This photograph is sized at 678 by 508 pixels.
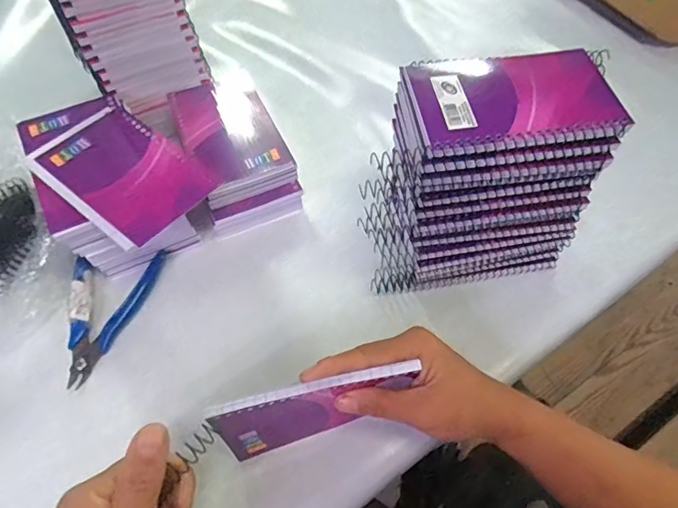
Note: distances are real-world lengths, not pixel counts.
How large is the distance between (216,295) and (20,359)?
0.146 m

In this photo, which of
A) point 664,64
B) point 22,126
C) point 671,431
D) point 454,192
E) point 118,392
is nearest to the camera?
point 454,192

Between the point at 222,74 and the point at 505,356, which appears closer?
the point at 505,356

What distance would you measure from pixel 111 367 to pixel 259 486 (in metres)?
0.146

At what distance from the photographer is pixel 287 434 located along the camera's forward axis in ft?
1.117

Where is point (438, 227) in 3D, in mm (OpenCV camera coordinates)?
(72, -19, 336)

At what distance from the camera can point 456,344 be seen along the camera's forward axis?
0.379 m

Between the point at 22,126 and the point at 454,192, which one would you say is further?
the point at 22,126

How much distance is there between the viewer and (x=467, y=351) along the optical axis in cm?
37.6

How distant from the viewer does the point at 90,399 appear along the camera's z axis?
363 mm

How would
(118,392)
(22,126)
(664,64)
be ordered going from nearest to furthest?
(118,392) < (22,126) < (664,64)

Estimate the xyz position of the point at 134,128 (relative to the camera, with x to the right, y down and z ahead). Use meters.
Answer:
(-0.167, -0.104, 0.407)

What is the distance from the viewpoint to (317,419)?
341mm

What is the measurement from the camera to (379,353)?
29.0 cm

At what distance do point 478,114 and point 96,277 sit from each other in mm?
327

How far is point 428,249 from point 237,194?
17.3cm

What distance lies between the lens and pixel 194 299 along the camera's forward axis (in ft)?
1.315

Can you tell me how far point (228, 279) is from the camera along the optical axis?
0.411 m

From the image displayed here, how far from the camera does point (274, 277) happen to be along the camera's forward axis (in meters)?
0.410

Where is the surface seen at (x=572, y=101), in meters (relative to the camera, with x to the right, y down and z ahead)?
(0.148, -0.097, 0.288)

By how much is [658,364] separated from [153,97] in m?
1.085

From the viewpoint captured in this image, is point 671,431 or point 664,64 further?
point 671,431

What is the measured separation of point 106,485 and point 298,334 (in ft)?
0.553
